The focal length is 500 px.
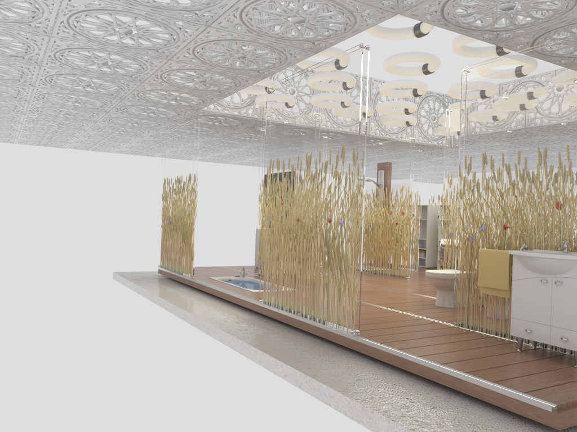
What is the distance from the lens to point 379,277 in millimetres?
9363

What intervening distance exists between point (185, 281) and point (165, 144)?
2.80 metres

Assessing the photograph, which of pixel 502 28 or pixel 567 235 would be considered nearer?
pixel 567 235

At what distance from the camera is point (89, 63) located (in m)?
5.97

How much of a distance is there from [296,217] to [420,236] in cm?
733

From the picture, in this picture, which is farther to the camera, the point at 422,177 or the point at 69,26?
the point at 422,177

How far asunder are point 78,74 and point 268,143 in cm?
271

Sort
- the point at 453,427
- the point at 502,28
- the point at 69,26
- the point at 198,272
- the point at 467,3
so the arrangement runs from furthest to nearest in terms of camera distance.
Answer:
the point at 198,272, the point at 69,26, the point at 502,28, the point at 467,3, the point at 453,427

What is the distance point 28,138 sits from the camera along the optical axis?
1228 centimetres

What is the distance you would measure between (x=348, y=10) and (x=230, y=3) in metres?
0.99

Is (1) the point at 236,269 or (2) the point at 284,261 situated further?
(1) the point at 236,269

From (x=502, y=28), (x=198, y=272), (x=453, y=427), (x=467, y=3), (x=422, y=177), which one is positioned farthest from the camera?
(x=422, y=177)

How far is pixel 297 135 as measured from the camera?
5340 mm

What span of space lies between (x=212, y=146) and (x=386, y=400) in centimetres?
1008

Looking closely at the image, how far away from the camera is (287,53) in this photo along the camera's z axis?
533 cm

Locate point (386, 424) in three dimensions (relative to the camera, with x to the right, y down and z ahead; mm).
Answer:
(594, 1264, 3018)

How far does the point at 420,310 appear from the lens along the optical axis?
590 cm

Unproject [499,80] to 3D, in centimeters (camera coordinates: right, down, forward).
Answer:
(197, -127, 466)

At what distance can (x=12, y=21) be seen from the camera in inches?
186

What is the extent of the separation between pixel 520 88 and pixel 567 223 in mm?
1287

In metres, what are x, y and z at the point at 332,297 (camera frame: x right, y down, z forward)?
(0.41, 0.77, 4.70)

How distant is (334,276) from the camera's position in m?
4.68

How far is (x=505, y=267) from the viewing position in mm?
4426
